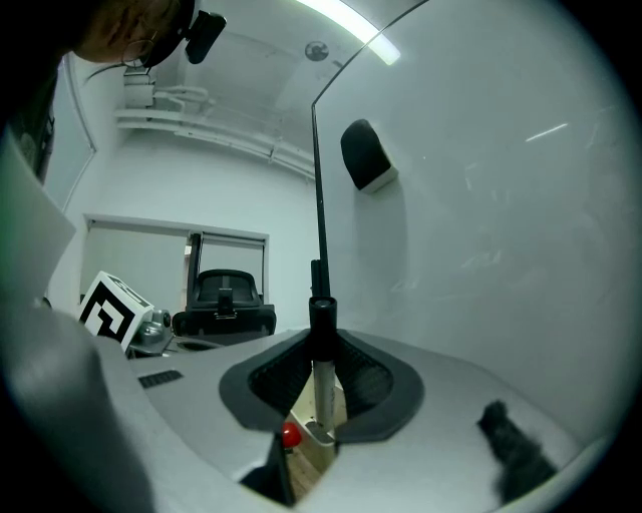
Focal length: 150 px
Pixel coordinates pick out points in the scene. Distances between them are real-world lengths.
Measured point to point, the point at (353, 301) and the point at (214, 208) are 184.0 cm apart.
The estimated distance from the point at (272, 174) to the whiteboard marker located at (321, 346) is 231.5 cm.
Out of the point at (371, 349) and the point at (249, 246), closest to the camera is the point at (371, 349).
From the lens, the whiteboard marker located at (321, 346) is about 9.3 cm away.
distance from the point at (352, 132) to the point at (371, 349) is roughly 24.4 cm
From the look of it, the point at (234, 228) is 152.1 cm from the camera.
The depth of the point at (352, 132) is 17.4 cm.
A string stretched from the point at (249, 246) to the point at (234, 228) would measure 28.8 cm.
